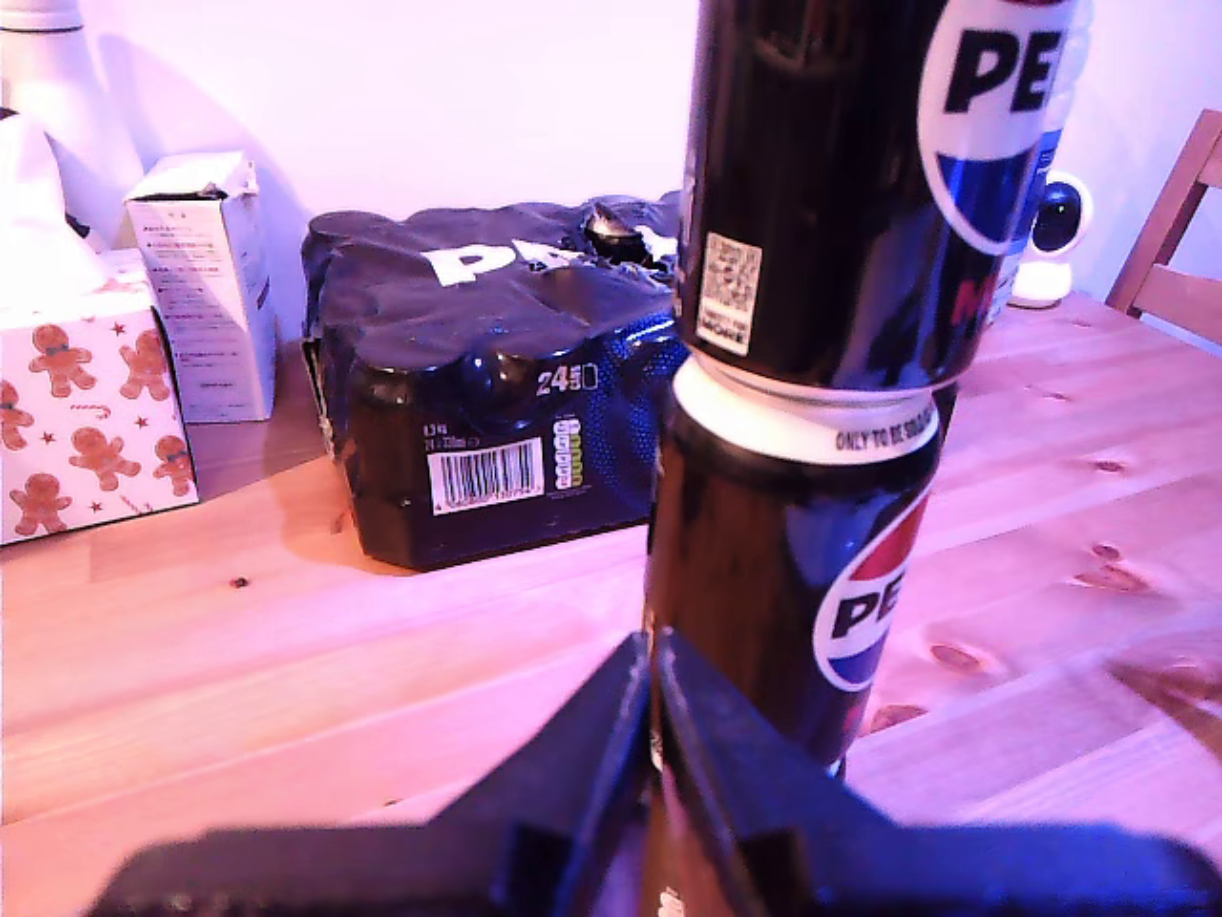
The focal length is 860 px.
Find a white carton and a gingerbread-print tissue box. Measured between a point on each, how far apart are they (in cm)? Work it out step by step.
White carton: at (205, 287), depth: about 52.7 cm
Gingerbread-print tissue box: at (77, 413), depth: about 44.7 cm
Gap across the image: about 8.6 cm
Depth gap = 52.7 - 44.7 = 8.0 cm
Straight-line distance = sqrt(gap across the image^2 + depth gap^2) = sqrt(8.6^2 + 8.0^2) = 11.7 cm
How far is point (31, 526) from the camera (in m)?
0.465
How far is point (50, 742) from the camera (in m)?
0.365
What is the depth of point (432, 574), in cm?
46.7
